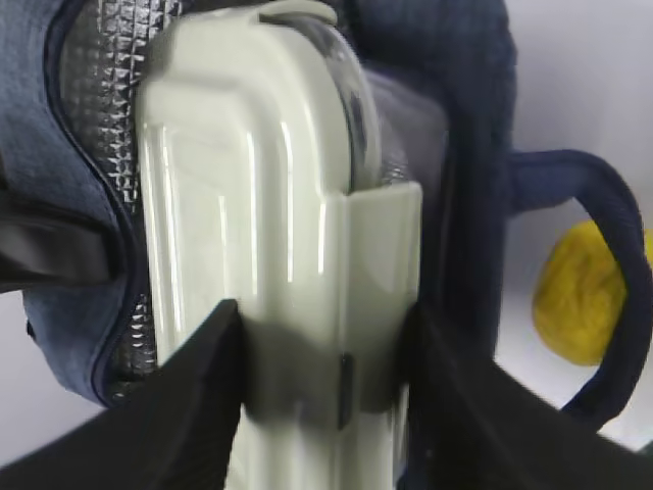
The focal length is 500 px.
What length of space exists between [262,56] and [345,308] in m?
0.049

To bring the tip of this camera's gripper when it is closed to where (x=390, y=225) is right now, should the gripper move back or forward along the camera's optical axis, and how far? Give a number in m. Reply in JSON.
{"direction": "back", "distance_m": 0.028}

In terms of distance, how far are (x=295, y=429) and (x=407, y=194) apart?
2.12 inches

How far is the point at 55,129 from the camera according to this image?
12.6 cm

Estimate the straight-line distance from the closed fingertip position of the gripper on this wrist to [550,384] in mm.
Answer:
193

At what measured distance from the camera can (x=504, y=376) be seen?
0.277 ft

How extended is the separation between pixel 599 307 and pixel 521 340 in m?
0.076

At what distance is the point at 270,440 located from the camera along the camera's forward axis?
0.358 feet

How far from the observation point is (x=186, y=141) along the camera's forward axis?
12.0 centimetres

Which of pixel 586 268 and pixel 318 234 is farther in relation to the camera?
pixel 586 268

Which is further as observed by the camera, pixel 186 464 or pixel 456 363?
pixel 456 363

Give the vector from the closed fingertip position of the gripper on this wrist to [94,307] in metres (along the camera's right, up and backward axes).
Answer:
(-0.070, 0.001, -0.031)

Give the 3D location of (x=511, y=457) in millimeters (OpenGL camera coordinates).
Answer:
(22, -28, -61)

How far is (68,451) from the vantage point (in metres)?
0.063

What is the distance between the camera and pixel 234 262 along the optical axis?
0.352 ft

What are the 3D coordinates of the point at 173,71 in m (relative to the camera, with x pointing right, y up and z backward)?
(-0.037, 0.037, -0.121)

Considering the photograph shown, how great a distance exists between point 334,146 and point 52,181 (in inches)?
3.53

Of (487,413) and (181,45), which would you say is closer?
(487,413)

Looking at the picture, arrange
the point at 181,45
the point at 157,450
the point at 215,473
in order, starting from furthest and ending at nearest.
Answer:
the point at 181,45 > the point at 215,473 > the point at 157,450

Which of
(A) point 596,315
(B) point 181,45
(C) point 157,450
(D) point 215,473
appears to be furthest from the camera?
(A) point 596,315

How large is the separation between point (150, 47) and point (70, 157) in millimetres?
35

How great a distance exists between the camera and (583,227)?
0.210 metres

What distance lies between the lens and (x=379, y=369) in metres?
0.100

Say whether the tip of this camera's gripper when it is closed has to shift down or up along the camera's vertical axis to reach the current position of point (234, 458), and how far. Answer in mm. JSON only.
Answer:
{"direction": "down", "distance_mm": 30}

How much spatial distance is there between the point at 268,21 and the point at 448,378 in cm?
7.4

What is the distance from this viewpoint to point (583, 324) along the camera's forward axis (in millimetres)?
204

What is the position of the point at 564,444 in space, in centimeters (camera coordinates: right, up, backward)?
(3.0, -2.8, -6.5)
